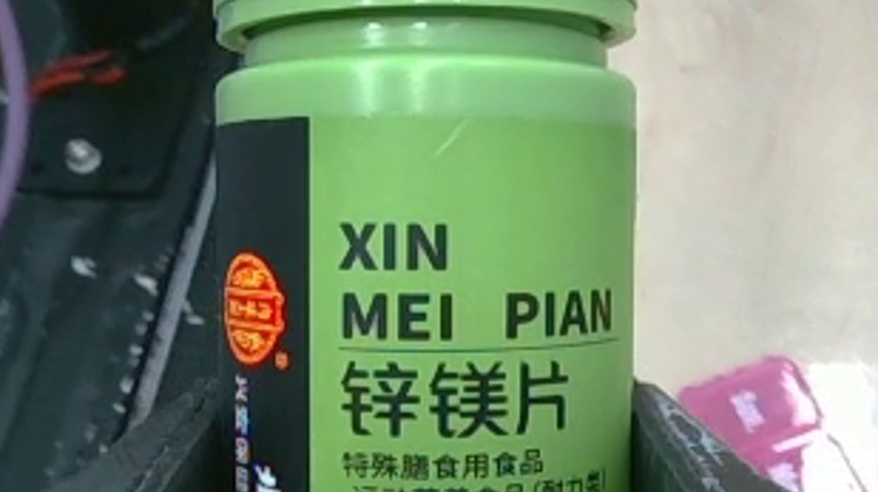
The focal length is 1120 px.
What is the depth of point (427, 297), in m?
0.109
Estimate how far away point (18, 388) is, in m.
0.416
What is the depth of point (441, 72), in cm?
10.9
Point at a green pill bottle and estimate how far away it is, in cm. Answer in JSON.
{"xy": [427, 143], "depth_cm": 10.9}
